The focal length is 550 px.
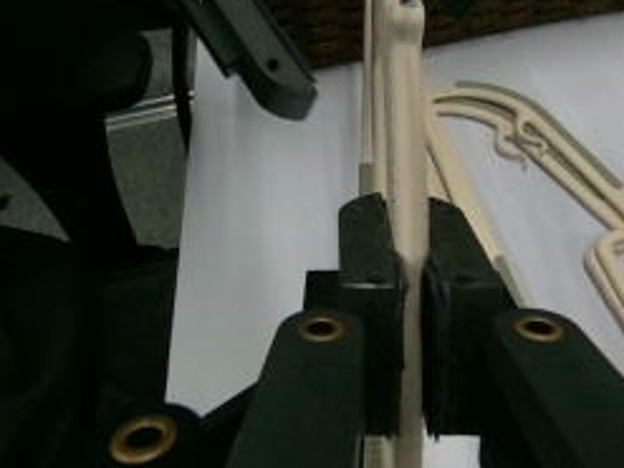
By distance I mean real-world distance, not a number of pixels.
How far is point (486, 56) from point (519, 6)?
3.8 centimetres

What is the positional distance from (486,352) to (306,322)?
2.5 cm

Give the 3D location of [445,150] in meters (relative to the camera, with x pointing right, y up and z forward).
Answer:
(0.077, 0.048, 0.311)

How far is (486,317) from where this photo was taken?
0.256ft

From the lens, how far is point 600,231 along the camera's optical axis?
0.263 meters

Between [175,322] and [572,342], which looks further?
[175,322]

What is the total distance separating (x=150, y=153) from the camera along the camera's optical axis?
1.427m

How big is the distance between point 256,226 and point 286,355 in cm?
24.2

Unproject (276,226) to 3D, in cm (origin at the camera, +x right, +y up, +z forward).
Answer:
(-1.9, 0.4, 30.5)

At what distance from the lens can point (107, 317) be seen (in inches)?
16.49

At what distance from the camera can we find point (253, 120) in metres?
0.364

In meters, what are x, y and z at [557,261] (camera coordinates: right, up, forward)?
(0.118, -0.013, 0.257)

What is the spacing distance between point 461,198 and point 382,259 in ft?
0.706

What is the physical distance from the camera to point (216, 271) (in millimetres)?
296

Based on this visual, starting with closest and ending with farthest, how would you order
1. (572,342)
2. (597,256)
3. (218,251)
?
(572,342)
(597,256)
(218,251)

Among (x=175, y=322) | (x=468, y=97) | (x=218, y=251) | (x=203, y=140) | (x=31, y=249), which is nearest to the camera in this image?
(x=175, y=322)

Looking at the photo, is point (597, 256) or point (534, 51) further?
point (534, 51)

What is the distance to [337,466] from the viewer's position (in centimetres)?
5.2

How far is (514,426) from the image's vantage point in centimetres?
6.4

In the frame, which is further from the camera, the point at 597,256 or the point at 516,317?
the point at 597,256

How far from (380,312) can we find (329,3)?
0.304 meters

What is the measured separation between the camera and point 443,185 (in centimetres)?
29.8

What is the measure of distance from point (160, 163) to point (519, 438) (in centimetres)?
140.2
